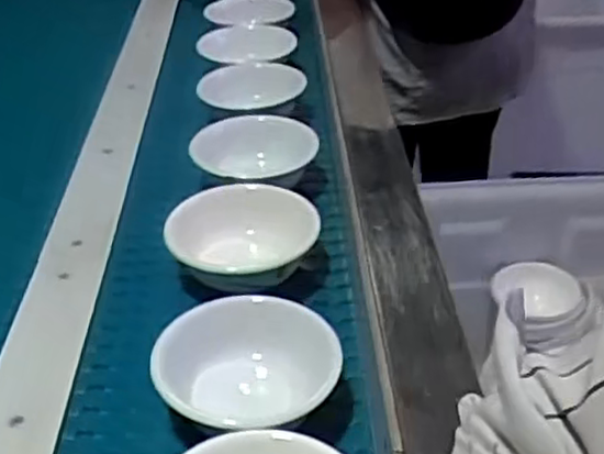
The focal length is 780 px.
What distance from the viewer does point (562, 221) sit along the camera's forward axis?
1045 mm

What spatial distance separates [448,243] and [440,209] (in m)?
0.048

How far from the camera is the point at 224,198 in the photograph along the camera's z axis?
615mm

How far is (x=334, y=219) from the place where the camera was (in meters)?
0.667

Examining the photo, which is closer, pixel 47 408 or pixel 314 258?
pixel 47 408

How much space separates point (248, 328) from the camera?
0.497 meters

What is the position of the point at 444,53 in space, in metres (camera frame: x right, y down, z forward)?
(0.216, -0.266, 1.219)

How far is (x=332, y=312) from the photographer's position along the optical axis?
56.2cm

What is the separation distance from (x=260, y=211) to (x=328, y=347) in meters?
0.167

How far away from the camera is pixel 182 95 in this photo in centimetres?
79.9

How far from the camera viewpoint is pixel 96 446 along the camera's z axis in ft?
1.525

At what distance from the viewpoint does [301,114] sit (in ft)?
2.657

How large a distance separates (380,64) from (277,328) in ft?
2.538

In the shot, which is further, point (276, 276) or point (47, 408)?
point (276, 276)

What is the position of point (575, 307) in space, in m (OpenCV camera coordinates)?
(0.349, 0.103, 1.029)

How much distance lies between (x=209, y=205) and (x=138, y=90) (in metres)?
0.323

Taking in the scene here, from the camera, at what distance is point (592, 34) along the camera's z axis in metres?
1.636

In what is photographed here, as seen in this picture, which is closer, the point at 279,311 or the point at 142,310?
the point at 279,311

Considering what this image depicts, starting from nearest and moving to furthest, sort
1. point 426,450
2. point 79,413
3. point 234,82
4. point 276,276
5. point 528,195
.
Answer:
point 426,450
point 79,413
point 276,276
point 234,82
point 528,195

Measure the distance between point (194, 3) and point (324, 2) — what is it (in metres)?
0.182

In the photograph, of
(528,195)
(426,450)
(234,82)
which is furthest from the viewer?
(528,195)

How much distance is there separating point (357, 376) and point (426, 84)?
0.832 metres

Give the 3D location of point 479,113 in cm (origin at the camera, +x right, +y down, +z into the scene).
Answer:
(30.0, -19.2, 135.9)
